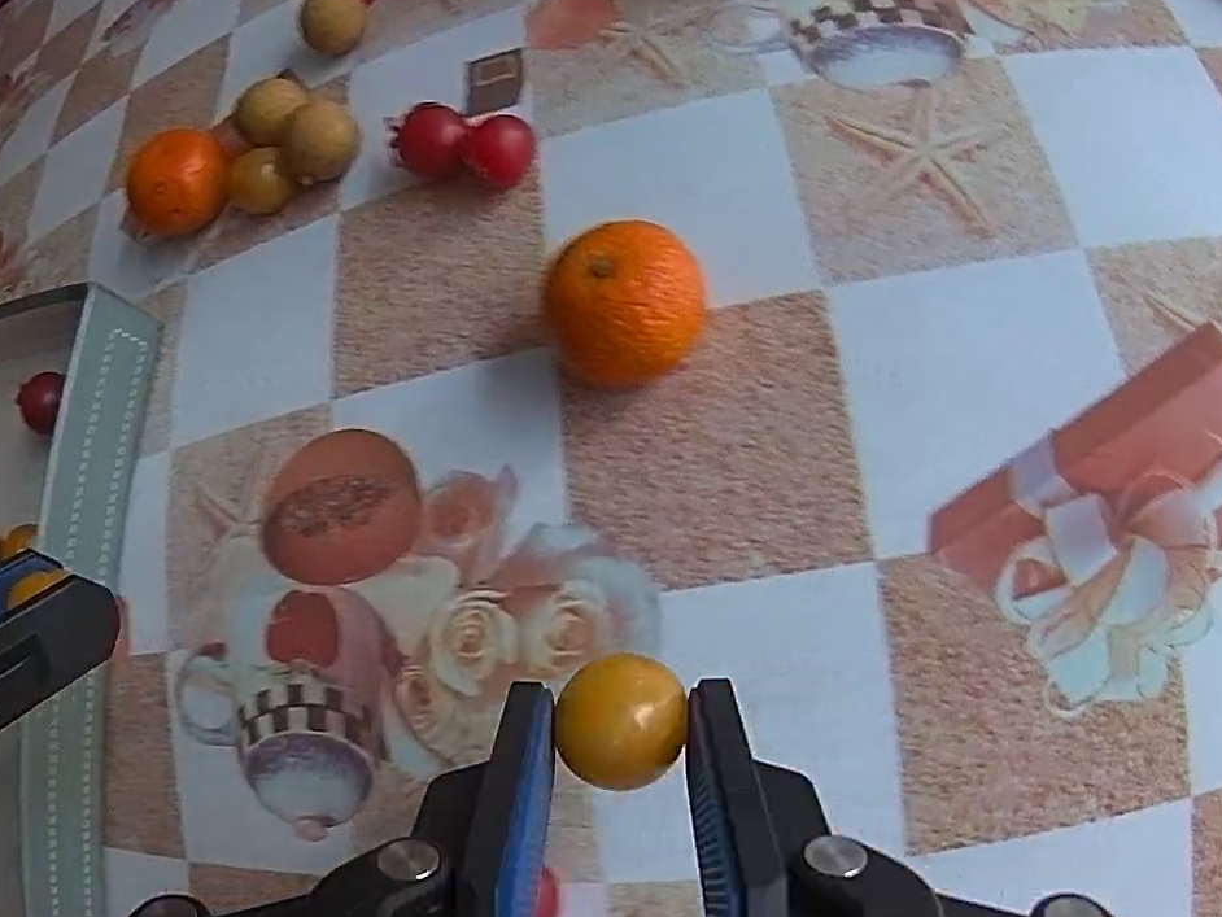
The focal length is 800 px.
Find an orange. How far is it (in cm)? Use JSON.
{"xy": [625, 318], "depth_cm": 15.8}
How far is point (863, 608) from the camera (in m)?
0.159
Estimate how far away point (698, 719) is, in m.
0.107
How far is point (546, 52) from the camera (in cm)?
21.1
